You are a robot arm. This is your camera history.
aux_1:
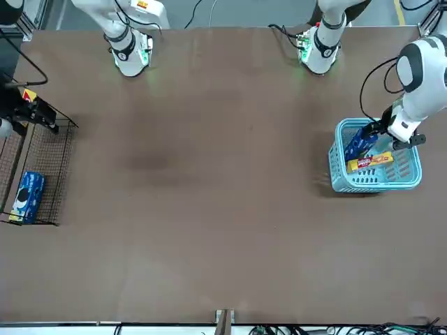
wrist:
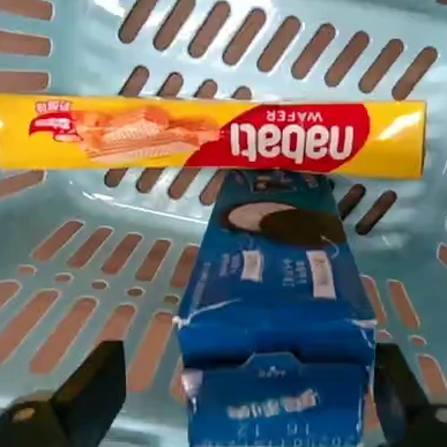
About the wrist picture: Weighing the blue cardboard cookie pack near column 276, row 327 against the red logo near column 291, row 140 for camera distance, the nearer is the blue cardboard cookie pack.
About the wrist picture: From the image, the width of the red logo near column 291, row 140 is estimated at 2.7 cm.
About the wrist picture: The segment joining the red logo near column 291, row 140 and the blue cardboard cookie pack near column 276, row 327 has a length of 9.0 cm.
